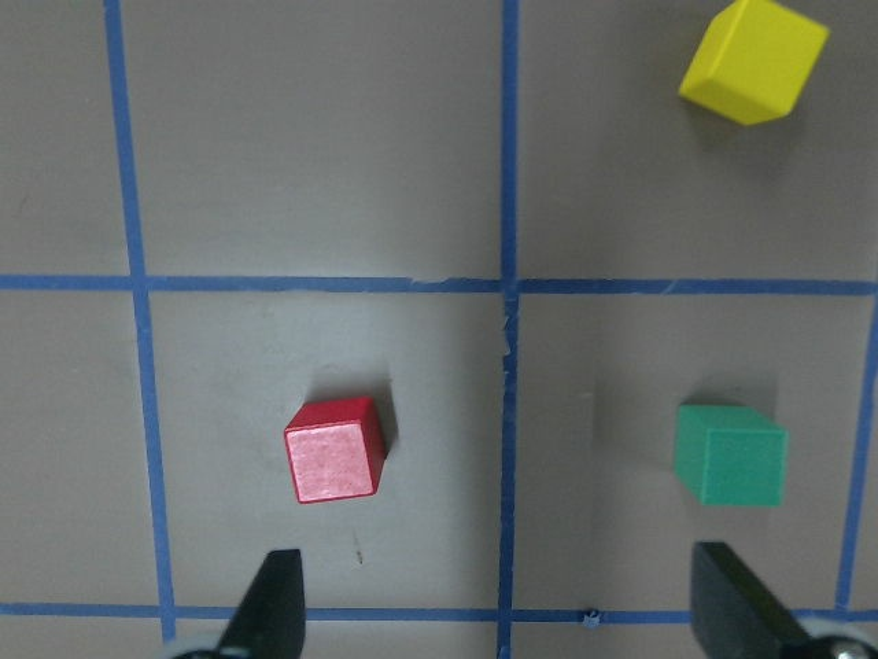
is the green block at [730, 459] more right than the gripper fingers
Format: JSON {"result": true}
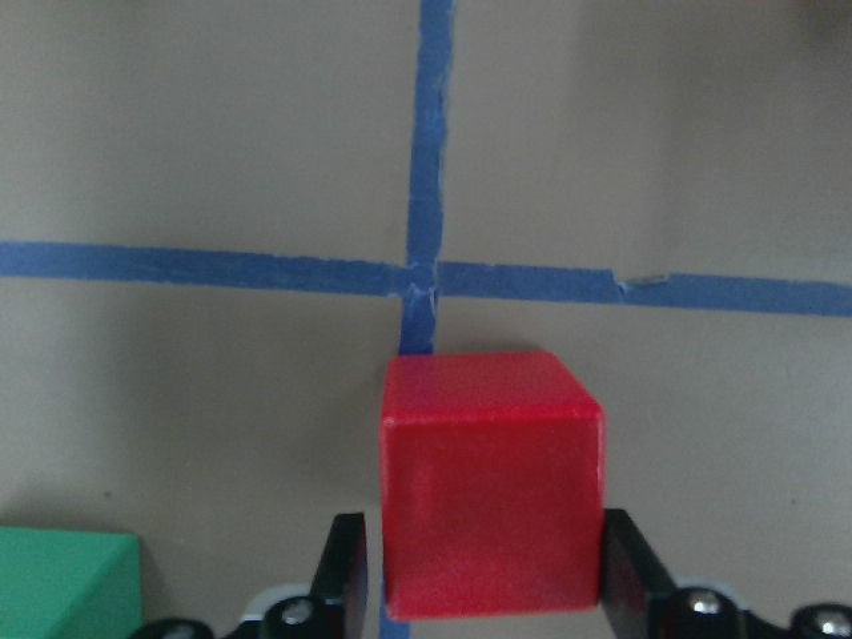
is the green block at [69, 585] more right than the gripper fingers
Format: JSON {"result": false}
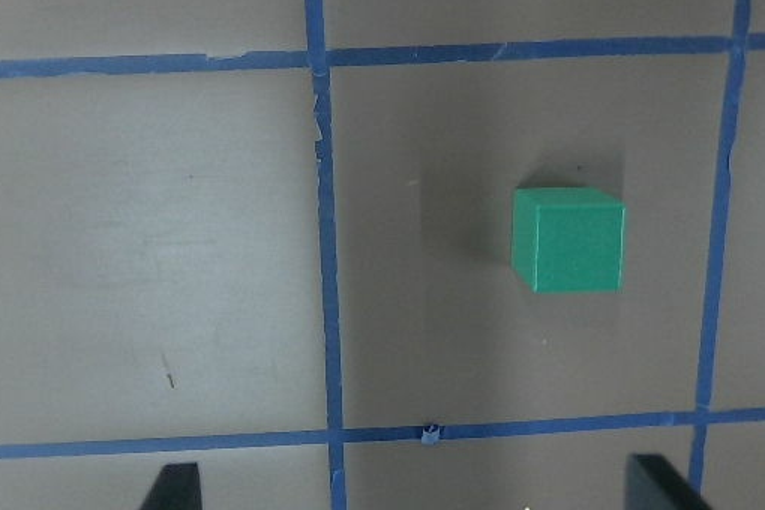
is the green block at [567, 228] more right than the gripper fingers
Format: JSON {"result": true}
